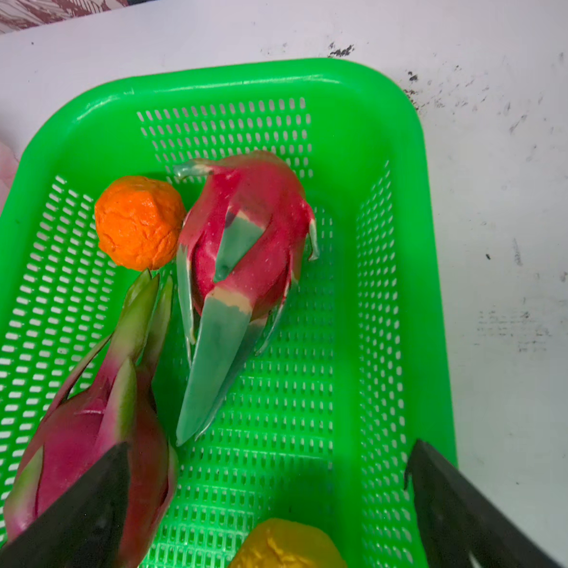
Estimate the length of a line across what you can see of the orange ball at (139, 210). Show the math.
Actual span: about 6.6 cm
Opposite edges: (125, 266), (148, 178)
Apparent span = sqrt((148 - 125)^2 + (266 - 178)^2) = 91 px
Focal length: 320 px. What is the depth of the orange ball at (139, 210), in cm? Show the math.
Distance from the camera = focal length * actual span / apparent span = 320 * 6.6 / 91 = 23.2 cm
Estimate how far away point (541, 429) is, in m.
0.212
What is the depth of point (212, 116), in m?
0.244
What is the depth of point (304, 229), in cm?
21.6
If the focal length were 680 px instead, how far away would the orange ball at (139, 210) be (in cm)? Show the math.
Distance from the camera = focal length * actual span / apparent span = 680 * 6.6 / 91 = 49.3 cm
